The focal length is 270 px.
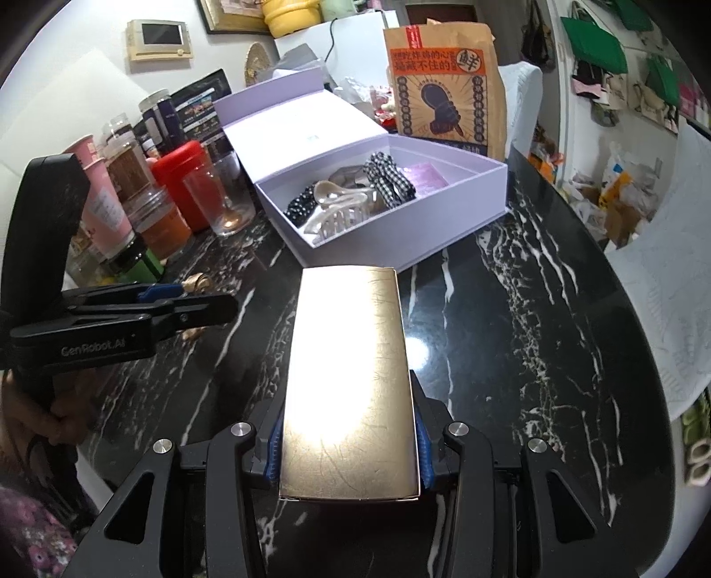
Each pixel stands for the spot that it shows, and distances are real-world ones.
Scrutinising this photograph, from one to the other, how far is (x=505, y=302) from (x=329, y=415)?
164 mm

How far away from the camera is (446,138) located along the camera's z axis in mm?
323

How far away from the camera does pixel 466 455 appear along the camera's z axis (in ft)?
0.21

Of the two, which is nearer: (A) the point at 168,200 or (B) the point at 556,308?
(B) the point at 556,308

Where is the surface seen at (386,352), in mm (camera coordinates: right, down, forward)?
(13, 18, 99)

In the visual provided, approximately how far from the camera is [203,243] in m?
0.38

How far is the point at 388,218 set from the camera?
0.19 meters

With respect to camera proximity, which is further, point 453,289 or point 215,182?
point 215,182

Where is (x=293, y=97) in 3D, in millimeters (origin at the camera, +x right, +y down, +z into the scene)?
(-111, -407, 421)

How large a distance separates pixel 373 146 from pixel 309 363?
14.97 inches

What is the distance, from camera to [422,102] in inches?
12.00

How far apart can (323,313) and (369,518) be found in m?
0.11

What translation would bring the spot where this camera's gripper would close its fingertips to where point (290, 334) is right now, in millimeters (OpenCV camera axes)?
(-48, -12, 82)

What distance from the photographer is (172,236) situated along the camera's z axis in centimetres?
34.6

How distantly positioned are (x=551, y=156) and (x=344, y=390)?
2.22 meters

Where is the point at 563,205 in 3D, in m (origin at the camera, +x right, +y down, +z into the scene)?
(0.272, -0.125, 0.254)

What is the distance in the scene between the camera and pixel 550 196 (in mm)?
272

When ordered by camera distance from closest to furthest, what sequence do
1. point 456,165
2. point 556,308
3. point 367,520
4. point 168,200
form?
point 367,520 → point 556,308 → point 456,165 → point 168,200

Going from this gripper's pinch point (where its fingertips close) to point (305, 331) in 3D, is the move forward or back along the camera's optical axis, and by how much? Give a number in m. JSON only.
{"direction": "back", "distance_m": 0.023}

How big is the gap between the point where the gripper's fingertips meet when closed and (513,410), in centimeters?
9.8

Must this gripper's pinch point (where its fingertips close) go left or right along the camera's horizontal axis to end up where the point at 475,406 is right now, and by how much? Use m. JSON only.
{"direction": "right", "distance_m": 0.072}

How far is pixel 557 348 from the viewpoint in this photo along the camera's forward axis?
147mm

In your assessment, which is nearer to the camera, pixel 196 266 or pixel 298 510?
pixel 298 510

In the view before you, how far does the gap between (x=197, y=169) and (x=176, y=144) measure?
0.246 feet

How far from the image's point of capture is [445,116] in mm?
300

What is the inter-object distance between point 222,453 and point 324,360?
0.160ft

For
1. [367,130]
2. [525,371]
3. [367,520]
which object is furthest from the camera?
[367,130]
